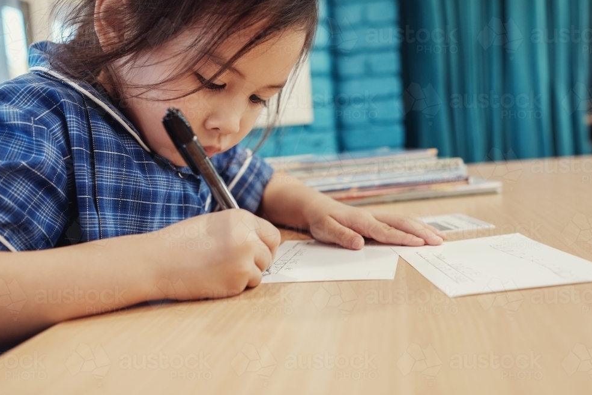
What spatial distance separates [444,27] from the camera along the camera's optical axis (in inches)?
78.6

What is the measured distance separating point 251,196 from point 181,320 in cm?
51

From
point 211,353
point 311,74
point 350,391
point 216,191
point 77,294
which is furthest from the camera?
point 311,74

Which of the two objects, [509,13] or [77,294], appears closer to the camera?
[77,294]

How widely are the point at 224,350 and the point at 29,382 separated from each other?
0.36 ft

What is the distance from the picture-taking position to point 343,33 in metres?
1.99

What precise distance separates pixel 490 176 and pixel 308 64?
99 cm

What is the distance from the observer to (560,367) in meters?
0.27

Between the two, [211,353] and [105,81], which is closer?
[211,353]

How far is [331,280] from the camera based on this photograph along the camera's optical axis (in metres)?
0.47

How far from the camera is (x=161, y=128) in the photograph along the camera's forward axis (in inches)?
24.9

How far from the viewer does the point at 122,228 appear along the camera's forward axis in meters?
0.59

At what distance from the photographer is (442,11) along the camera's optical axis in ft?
6.51

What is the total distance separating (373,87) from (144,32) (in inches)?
58.8

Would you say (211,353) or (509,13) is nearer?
(211,353)

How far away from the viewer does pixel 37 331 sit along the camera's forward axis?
420 mm

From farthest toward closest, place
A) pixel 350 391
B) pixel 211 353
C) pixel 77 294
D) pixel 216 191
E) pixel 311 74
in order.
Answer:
1. pixel 311 74
2. pixel 216 191
3. pixel 77 294
4. pixel 211 353
5. pixel 350 391

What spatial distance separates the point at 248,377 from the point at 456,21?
1.98m

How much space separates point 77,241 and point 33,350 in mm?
223

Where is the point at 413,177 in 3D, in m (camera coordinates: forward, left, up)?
(0.94, -0.21, 0.04)

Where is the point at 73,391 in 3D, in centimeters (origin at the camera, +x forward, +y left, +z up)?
(28, 12, -10)

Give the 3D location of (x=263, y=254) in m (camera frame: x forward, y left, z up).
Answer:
(0.47, 0.03, -0.05)

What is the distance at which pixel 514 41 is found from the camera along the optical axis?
1.97m
